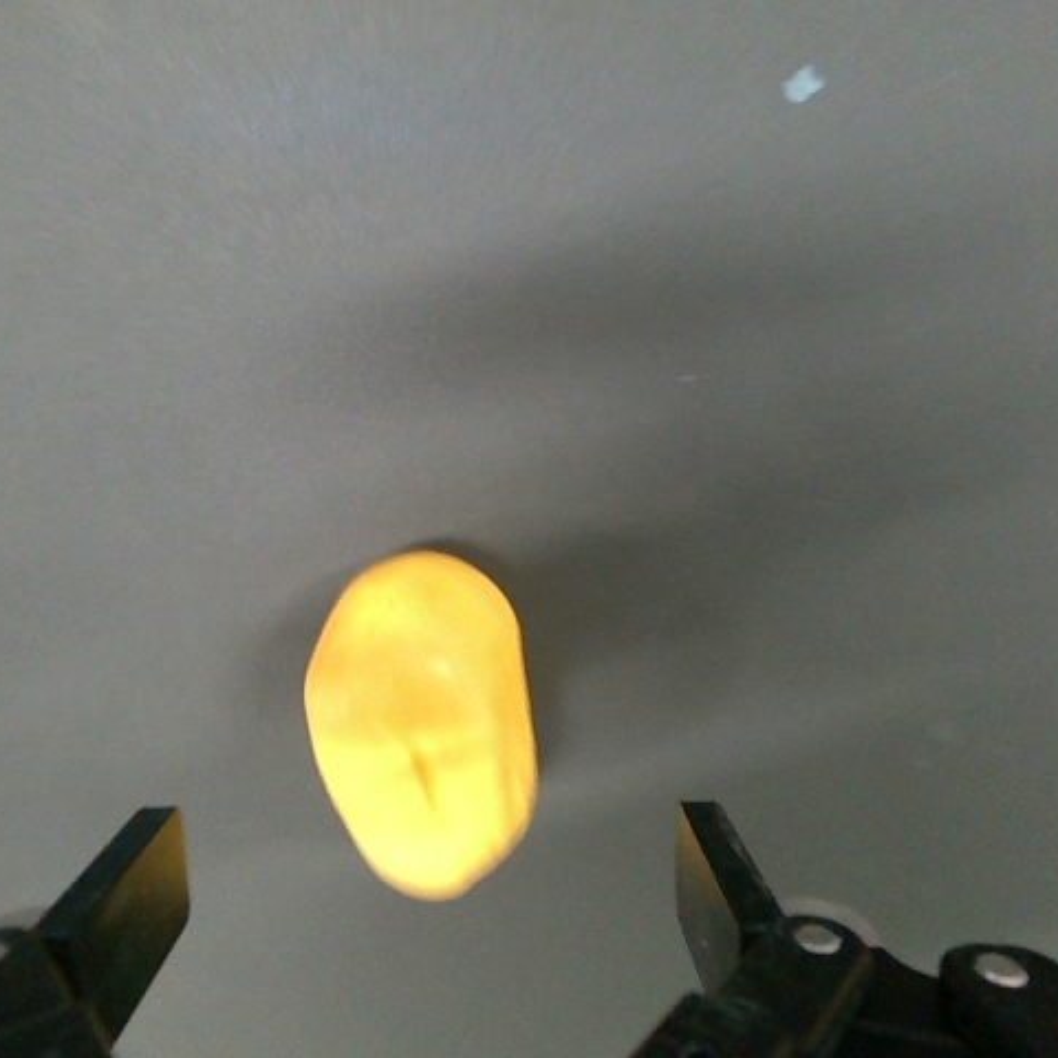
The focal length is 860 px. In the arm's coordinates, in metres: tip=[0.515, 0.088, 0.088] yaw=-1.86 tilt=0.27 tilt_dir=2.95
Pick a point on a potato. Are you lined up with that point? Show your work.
Potato: at (422, 721)
Where the gripper would land: (439, 727)
Offset right in the picture ≈ -0.005 m
Offset up in the picture ≈ 0.002 m
Picture right, in the arm's axes = (cos(yaw), sin(yaw)) = (cos(-1.86), sin(-1.86)) = (-0.285, -0.958)
Picture up, in the arm's axes = (-sin(yaw), cos(yaw)) = (0.958, -0.285)
Move = offset right * picture right + offset up * picture up = -0.005 * (-0.285, -0.958) + 0.002 * (0.958, -0.285) = (0.003, 0.004) m
Target = tip + move = (0.515, 0.088) + (0.003, 0.004) = (0.518, 0.092) m
Distance to move = sqrt(0.003^2 + 0.004^2) = 0.005 m
Lined up (within 0.02 m)? 0.005 < 0.02, so yes
